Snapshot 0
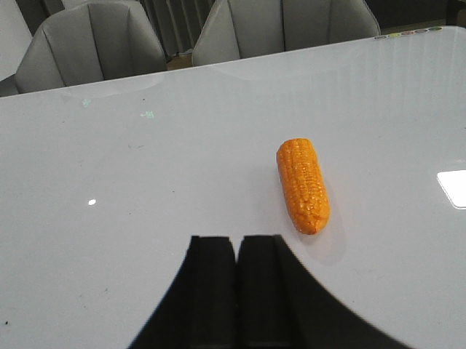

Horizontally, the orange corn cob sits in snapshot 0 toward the right.
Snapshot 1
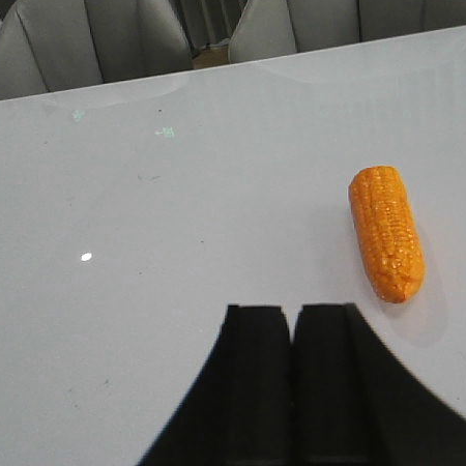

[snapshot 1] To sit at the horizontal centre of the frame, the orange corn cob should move left.
